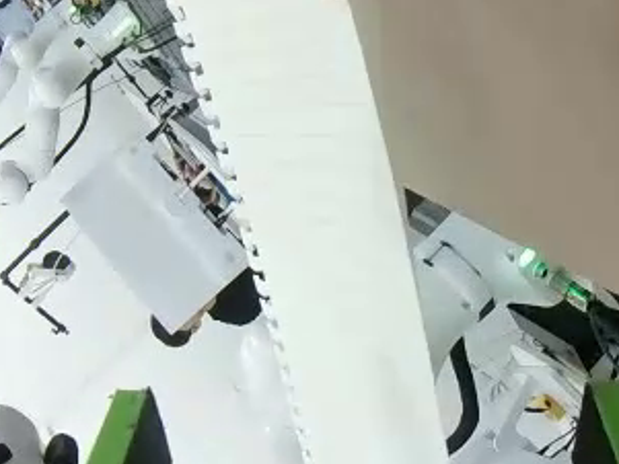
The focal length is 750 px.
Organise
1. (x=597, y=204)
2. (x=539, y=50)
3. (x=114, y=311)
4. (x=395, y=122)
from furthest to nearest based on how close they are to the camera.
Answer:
1. (x=114, y=311)
2. (x=395, y=122)
3. (x=597, y=204)
4. (x=539, y=50)

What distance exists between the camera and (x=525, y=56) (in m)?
0.39

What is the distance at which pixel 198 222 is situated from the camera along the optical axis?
249.0 cm

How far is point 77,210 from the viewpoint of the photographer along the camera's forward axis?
8.151ft

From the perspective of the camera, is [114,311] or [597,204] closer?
[597,204]

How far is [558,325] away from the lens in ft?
3.29

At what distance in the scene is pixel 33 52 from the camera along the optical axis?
2.44 m

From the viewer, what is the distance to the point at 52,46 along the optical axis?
234.3 cm

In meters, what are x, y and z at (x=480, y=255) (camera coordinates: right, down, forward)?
(0.183, 0.026, 0.791)

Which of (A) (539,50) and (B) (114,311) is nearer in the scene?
(A) (539,50)

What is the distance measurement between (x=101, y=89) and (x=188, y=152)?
419 millimetres

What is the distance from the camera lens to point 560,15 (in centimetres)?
33.1

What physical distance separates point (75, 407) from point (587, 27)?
112.48 inches

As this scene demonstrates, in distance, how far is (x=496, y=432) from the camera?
3.947 ft

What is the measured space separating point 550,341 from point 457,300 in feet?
1.05

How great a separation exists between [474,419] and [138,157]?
1.85 meters

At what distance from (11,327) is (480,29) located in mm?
2816

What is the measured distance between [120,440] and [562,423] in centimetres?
120.2

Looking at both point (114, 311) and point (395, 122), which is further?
point (114, 311)

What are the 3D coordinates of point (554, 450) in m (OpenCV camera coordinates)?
(0.385, 0.356, 1.120)

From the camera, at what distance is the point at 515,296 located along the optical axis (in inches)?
32.47

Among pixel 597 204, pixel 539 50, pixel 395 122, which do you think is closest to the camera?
pixel 539 50

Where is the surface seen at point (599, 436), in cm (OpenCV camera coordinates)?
(5.2, 3.8, 12.5)
